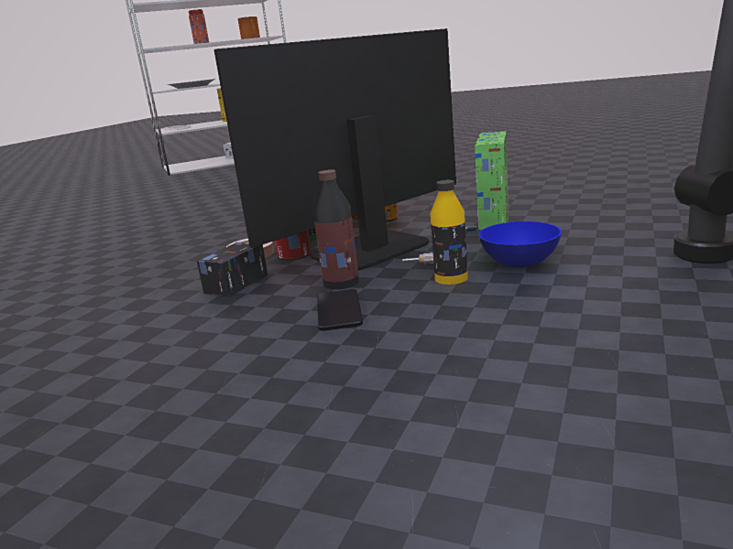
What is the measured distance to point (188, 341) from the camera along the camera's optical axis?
95.3 centimetres

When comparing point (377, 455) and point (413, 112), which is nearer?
point (377, 455)

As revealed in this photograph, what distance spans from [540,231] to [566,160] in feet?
3.059

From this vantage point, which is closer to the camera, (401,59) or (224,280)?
(224,280)

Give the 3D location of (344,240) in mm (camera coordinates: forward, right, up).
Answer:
(1071, -38, 61)

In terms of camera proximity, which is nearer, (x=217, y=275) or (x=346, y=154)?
(x=217, y=275)

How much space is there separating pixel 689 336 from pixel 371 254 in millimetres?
617

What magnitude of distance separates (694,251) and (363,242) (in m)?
0.615

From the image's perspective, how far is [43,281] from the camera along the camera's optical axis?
1.341 meters

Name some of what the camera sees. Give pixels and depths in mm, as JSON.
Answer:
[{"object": "bottle", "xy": [448, 236], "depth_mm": 1033}, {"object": "phone", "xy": [339, 310], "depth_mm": 984}, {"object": "bowl", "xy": [519, 236], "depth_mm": 1180}]

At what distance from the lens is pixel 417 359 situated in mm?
819

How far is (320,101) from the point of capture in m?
1.139

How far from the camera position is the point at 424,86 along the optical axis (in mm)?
1301

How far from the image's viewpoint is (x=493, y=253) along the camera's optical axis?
1091 millimetres

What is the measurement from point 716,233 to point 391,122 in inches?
25.26

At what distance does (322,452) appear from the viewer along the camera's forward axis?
64.6 cm

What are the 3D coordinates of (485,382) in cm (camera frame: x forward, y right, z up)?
(74.3, 14.6, -13.4)

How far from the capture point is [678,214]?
51.31 inches
